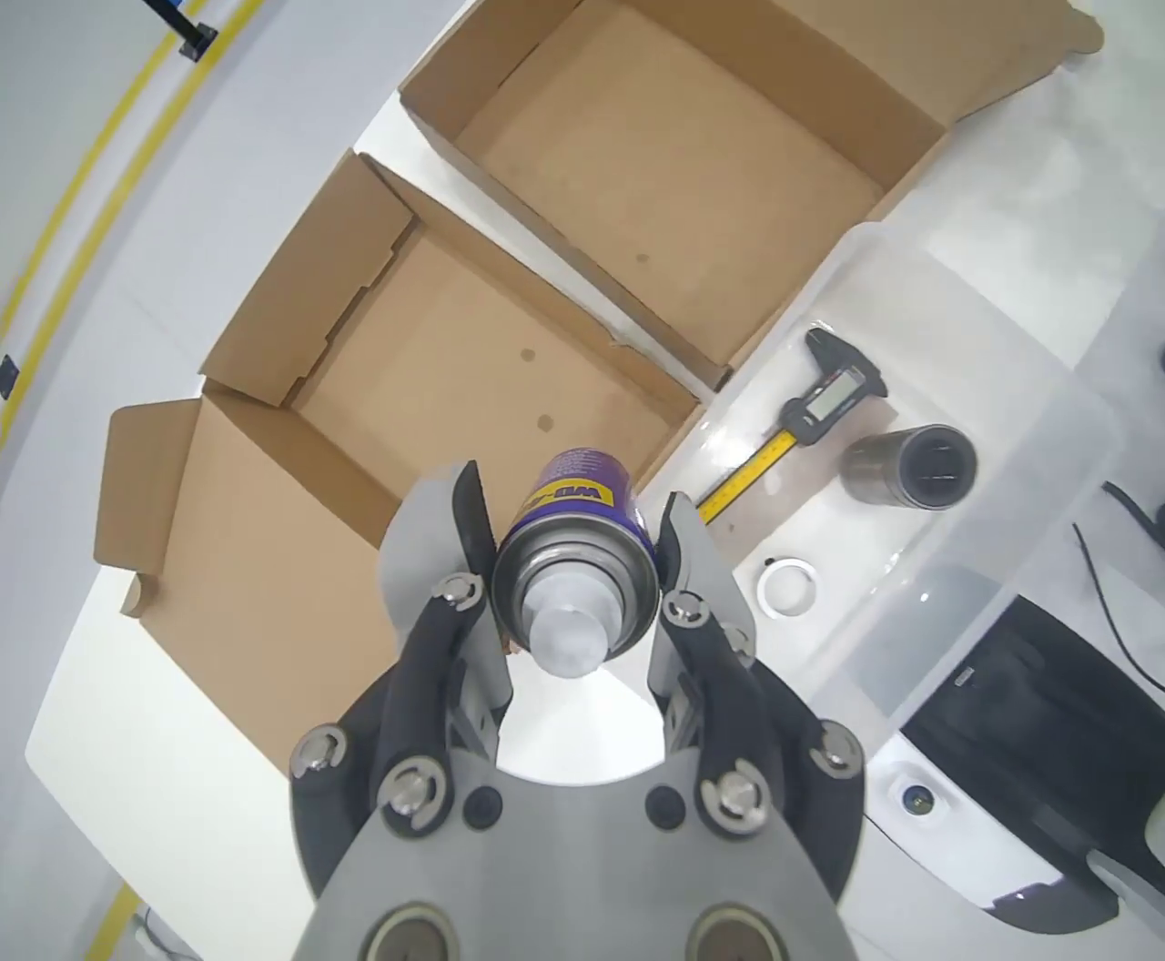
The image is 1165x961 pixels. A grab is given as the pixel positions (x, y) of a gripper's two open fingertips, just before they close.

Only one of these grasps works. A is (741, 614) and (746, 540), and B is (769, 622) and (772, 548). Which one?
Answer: B

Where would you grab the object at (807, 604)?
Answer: [[757, 623], [810, 550]]

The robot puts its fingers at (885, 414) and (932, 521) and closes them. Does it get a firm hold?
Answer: Yes

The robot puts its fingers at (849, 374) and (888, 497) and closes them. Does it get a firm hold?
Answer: No

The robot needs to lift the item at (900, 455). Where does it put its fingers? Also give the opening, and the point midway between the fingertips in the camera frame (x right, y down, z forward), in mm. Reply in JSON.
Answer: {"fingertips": [[905, 414], [912, 523]], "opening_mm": 72, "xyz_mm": [220, -19, 277]}

